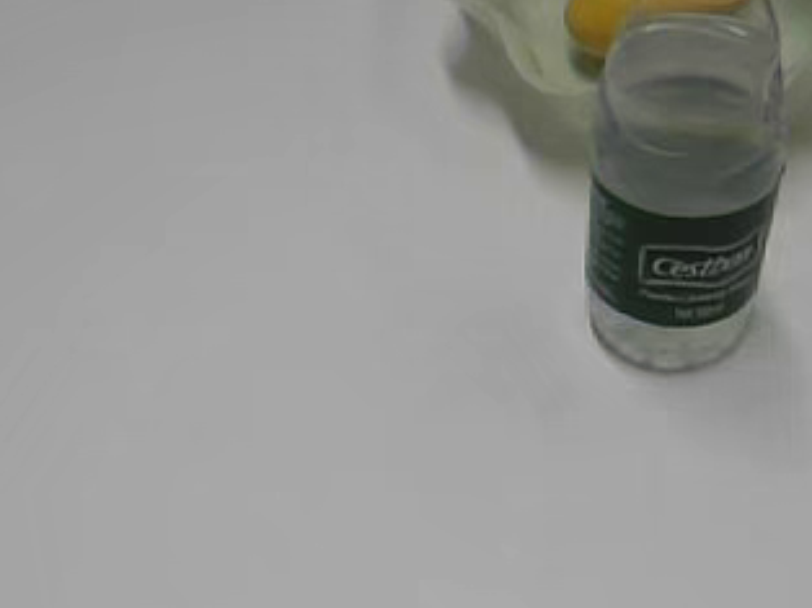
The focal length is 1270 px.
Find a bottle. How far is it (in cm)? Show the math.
Location: (691, 133)
Opposite edges: (598, 110), (782, 121)
Size in the image = sqrt((782 - 598)^2 + (121 - 110)^2) = 184 px
True size ≈ 5.5 cm
Depth = focal length * true size / size in the image = 1270 * 5.5 / 184 = 38.0 cm
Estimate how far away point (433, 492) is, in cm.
41.6
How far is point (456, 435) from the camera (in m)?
0.431
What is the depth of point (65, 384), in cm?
43.8
